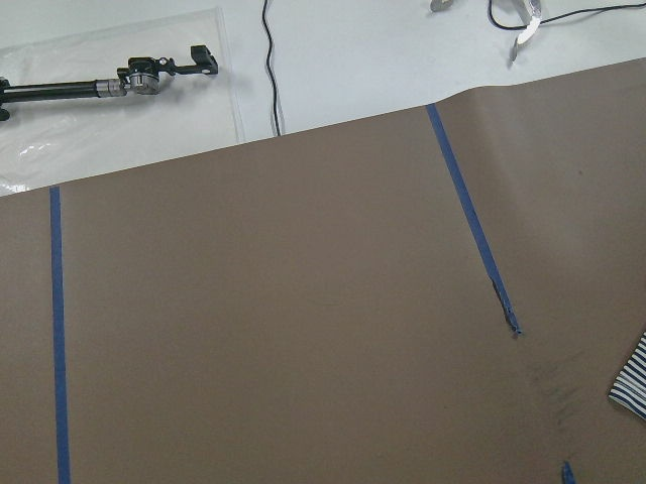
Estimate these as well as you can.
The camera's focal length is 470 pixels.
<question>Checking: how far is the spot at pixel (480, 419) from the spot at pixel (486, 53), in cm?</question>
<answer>49.4 centimeters</answer>
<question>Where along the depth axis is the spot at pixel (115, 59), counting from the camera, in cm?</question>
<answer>66.7 centimeters</answer>
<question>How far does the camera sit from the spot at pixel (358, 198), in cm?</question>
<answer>46.8 centimeters</answer>
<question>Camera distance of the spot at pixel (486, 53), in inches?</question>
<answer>25.6 inches</answer>
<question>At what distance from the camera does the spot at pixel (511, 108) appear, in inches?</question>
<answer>19.5 inches</answer>
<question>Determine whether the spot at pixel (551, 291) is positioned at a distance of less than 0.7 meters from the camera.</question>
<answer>Yes</answer>
